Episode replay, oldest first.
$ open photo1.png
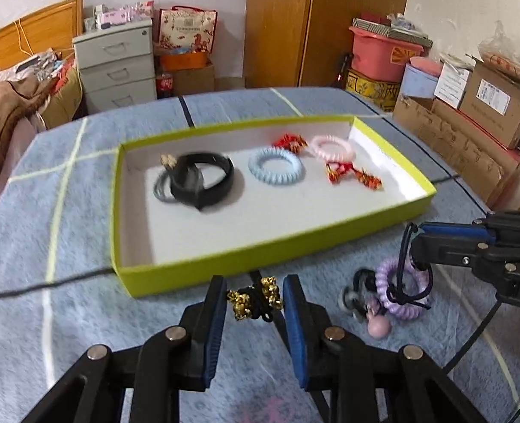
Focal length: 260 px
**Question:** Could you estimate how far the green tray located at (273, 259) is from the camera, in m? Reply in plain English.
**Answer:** I'd say 0.174 meters.

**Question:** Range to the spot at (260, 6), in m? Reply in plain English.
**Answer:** About 1.156 meters.

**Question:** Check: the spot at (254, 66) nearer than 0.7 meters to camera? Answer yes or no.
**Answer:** no

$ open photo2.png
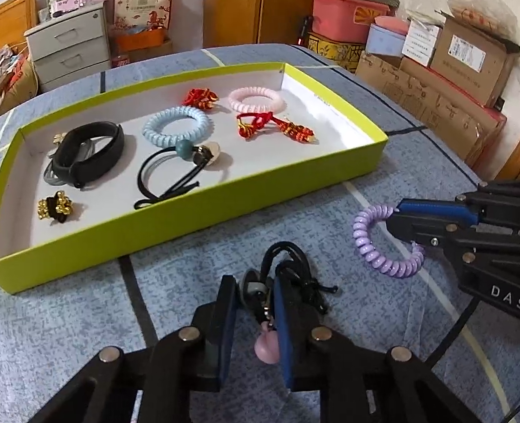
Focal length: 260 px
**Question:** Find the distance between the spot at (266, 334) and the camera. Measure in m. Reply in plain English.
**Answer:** Maybe 0.103 meters.

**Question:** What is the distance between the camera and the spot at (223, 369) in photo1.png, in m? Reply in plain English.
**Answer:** The camera is 0.130 meters from the spot at (223, 369) in photo1.png.

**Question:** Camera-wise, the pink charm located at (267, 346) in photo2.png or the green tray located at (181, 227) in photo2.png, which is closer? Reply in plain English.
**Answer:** I'd say the pink charm.

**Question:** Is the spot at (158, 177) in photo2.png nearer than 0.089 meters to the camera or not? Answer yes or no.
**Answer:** no

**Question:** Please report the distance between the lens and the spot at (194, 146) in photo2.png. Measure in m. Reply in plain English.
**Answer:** Close to 0.174 meters.

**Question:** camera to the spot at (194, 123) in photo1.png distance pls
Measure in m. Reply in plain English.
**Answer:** Close to 0.316 meters.

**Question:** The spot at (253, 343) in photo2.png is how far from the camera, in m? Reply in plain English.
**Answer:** 0.109 meters or so.

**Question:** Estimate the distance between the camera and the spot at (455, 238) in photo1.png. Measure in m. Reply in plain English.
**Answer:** Approximately 0.125 meters.

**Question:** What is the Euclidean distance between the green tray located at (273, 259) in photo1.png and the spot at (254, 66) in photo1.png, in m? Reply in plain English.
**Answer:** Estimated: 1.594 meters.

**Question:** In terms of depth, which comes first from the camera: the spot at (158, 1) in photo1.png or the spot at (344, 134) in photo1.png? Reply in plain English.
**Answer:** The spot at (344, 134) in photo1.png is nearer.

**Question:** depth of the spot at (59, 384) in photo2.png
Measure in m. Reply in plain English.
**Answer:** 0.078 meters, roughly.

